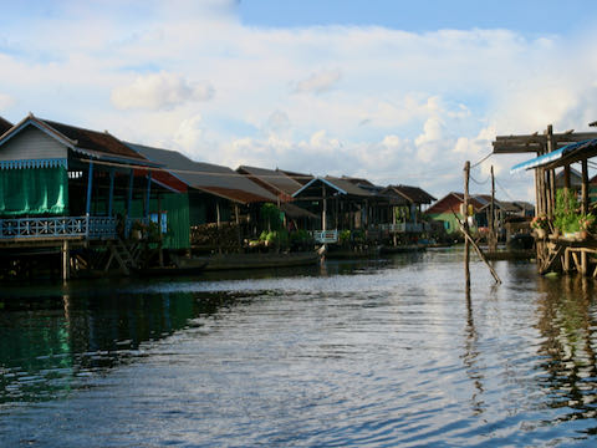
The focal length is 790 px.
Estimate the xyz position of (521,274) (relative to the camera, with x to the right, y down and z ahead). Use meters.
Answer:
(9.05, 2.04, 32.12)

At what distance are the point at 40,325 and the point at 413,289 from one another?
43.3 ft

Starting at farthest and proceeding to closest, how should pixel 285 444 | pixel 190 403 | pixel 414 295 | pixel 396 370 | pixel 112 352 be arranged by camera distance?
1. pixel 414 295
2. pixel 112 352
3. pixel 396 370
4. pixel 190 403
5. pixel 285 444

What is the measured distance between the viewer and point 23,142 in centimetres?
3275

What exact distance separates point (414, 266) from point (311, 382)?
3204 cm

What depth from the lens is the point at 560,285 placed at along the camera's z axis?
25.0 metres

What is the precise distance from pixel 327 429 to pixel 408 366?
148 inches

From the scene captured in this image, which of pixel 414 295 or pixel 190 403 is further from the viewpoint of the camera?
pixel 414 295

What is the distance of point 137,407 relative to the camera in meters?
9.77

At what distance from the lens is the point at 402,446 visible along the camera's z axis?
7887 millimetres

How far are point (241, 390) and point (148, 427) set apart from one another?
6.72ft

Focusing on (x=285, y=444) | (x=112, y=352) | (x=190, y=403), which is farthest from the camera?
(x=112, y=352)

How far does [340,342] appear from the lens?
1473 cm

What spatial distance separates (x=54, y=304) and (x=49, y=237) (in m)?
9.37

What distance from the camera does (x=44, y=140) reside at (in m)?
32.5

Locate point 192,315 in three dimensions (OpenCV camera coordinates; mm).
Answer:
(-2698, 2320, 20109)

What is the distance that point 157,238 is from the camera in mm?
37031

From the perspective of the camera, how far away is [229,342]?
1495 centimetres

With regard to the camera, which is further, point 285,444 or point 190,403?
point 190,403

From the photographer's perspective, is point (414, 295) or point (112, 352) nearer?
point (112, 352)

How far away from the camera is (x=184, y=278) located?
35687 millimetres

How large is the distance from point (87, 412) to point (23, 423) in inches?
30.8

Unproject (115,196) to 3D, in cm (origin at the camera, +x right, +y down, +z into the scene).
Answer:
(-920, -140, 3972)
